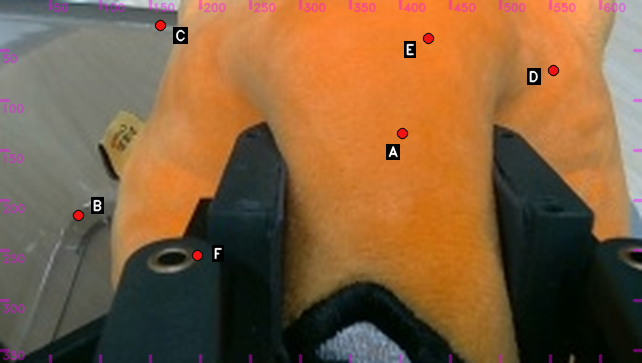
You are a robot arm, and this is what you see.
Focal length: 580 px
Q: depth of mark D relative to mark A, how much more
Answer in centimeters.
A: About 3.3 cm.
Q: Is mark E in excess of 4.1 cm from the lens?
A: Yep.
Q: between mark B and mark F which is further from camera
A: Mark B.
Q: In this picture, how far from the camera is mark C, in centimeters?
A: About 20.5 cm.
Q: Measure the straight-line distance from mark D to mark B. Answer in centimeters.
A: About 26.3 cm.
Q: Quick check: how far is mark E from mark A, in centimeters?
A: About 1.7 cm.
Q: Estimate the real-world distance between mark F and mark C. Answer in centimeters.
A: About 15.6 cm.
